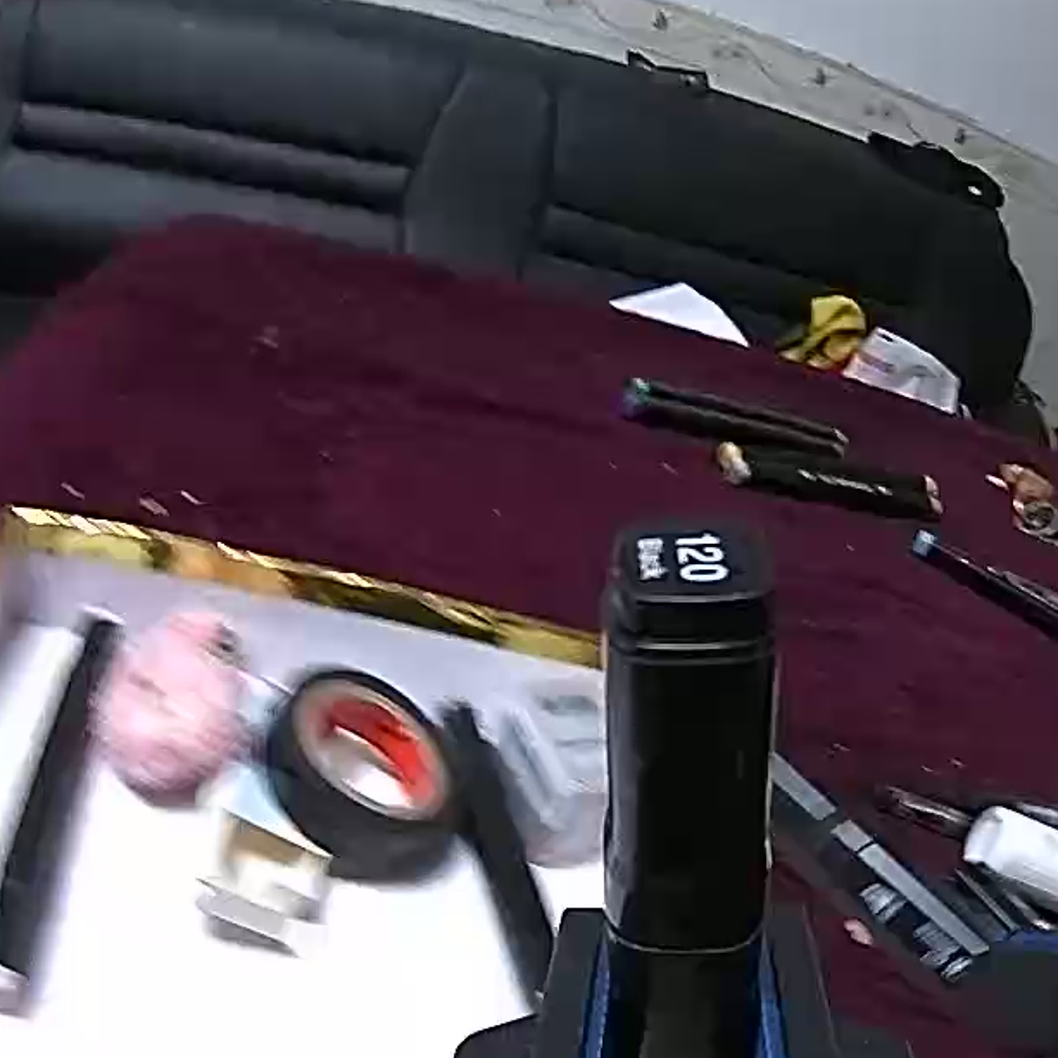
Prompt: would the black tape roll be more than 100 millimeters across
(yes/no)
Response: no

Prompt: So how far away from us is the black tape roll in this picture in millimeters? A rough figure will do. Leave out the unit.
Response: 284

